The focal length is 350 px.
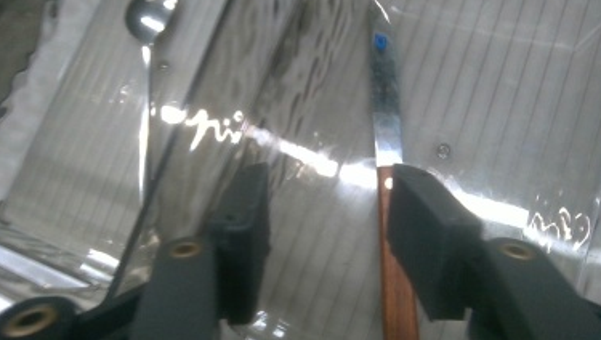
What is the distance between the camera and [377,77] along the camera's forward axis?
199mm

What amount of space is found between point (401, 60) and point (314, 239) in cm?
11.4

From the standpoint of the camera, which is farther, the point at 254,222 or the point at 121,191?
the point at 121,191

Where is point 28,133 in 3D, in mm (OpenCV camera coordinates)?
(-185, -25, 233)

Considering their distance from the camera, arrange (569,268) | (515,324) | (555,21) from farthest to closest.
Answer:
1. (555,21)
2. (569,268)
3. (515,324)

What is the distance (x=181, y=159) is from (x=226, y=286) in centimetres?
7.3

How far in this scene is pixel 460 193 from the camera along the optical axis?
0.587 feet

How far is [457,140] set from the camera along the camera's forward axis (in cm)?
18.5

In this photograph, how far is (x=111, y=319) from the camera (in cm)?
6.3

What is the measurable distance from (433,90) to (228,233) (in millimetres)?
161

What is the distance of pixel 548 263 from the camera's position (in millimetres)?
64

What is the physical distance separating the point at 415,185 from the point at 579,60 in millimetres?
167

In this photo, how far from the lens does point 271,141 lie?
154 millimetres

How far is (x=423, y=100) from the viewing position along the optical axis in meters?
0.193

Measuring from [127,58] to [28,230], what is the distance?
0.127 meters

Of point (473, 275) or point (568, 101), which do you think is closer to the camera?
point (473, 275)

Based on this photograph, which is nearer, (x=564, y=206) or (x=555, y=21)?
(x=564, y=206)

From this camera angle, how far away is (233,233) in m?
0.073

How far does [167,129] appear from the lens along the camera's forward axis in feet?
0.709

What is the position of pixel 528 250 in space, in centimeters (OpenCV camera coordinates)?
(4.4, 1.6, 6.8)

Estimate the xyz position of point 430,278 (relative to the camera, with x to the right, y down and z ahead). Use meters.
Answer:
(0.029, 0.024, 0.077)

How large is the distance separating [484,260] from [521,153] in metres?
0.139

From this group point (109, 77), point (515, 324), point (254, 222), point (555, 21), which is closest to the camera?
point (515, 324)
